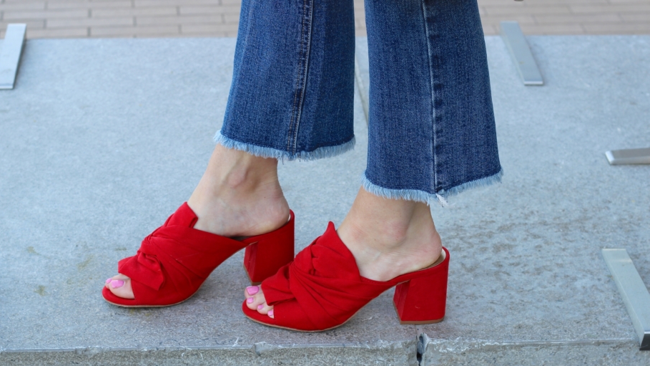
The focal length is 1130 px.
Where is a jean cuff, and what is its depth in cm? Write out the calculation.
Location: (425, 193)
Edges: (363, 188), (500, 179)
Span in pixels = sqrt((500 - 363)**2 + (188 - 179)**2) = 137 px
Real span ~ 14.3 cm
Depth = focal length * real span / span in pixels = 1130 * 14.3 / 137 = 117.9 cm
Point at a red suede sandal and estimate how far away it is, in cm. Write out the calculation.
Location: (345, 289)
Edges: (243, 303), (445, 288)
Span in pixels = sqrt((445 - 243)**2 + (303 - 288)**2) = 203 px
Real span ~ 22.8 cm
Depth = focal length * real span / span in pixels = 1130 * 22.8 / 203 = 126.9 cm
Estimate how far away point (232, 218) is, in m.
1.302
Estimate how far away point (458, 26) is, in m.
1.098
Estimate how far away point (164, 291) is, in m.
1.303
